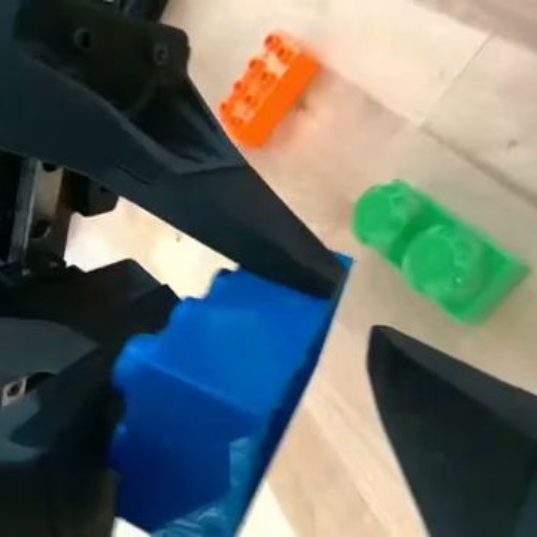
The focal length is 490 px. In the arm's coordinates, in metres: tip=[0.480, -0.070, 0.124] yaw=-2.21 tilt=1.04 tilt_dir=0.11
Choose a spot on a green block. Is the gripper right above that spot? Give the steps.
Green block: at (457, 267)
Where the gripper would land: (485, 390)
Gap right in the image ≈ 0.012 m (as if seen from straight overhead; perspective puts the point's pixel left of the landing spot)
Gap up in the image ≈ 0.039 m
Image right, in the arm's axes = (cos(yaw), sin(yaw)) = (cos(-2.21), sin(-2.21)) = (-0.597, -0.803)
Image up, in the arm's axes = (-sin(yaw), cos(yaw)) = (0.803, -0.597)
Move = gap right × image right + gap up × image up = 0.012 × (-0.597, -0.803) + 0.039 × (0.803, -0.597) = (0.024, -0.033) m
Target = tip + move = (0.480, -0.070) + (0.024, -0.033) = (0.504, -0.103) m
Distance to move = √(0.024² + (-0.033)²) = 0.041 m
Lined up (within 0.02 m)? 0.041 ≥ 0.02, so no
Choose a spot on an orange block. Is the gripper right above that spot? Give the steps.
Orange block: at (285, 67)
Where the gripper would land: (485, 390)
Gap right in the image ≈ -0.064 m
Gap up in the image ≈ 0.184 m
Image right, in the arm's axes = (cos(yaw), sin(yaw)) = (cos(-2.21), sin(-2.21)) = (-0.597, -0.803)
Image up, in the arm's axes = (-sin(yaw), cos(yaw)) = (0.803, -0.597)
Move = gap right × image right + gap up × image up = -0.064 × (-0.597, -0.803) + 0.184 × (0.803, -0.597) = (0.186, -0.058) m
Target = tip + move = (0.480, -0.070) + (0.186, -0.058) = (0.666, -0.128) m
Distance to move = √(0.186² + (-0.058)²) = 0.195 m
Lined up (within 0.02 m)? 0.195 ≥ 0.02, so no
